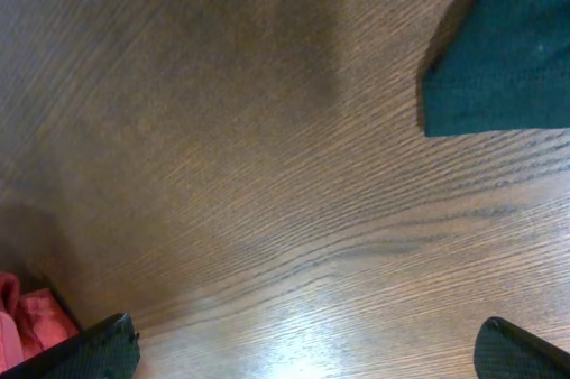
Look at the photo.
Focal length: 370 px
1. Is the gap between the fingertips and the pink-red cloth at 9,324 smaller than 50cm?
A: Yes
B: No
A
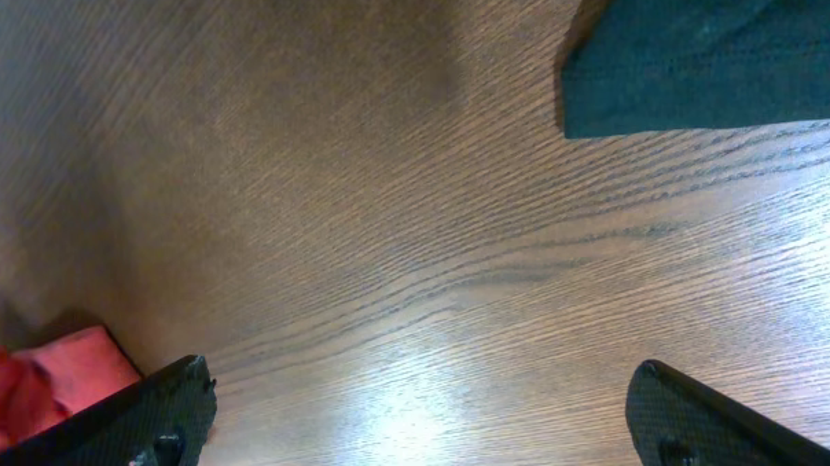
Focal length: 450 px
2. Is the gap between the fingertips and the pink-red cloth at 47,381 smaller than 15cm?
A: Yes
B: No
B
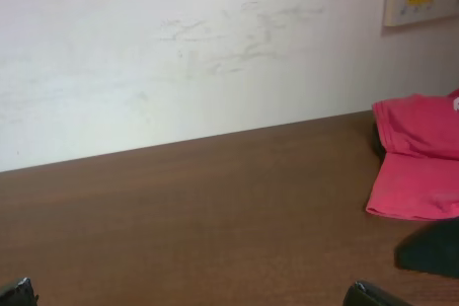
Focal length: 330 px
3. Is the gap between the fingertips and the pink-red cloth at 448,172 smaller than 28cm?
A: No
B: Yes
A
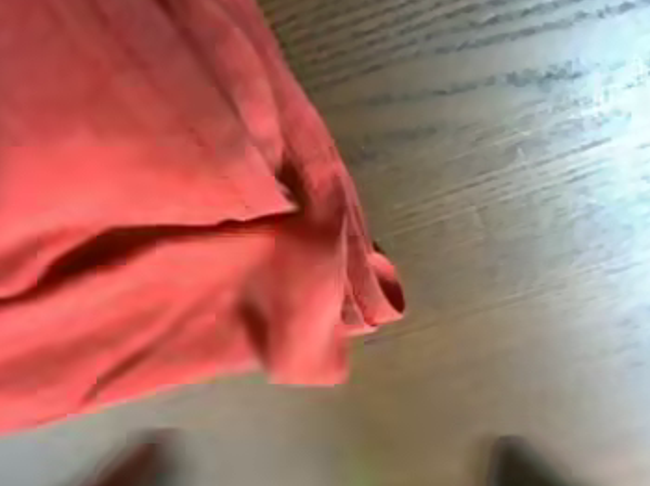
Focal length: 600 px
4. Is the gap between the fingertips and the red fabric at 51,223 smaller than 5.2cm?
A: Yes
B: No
B
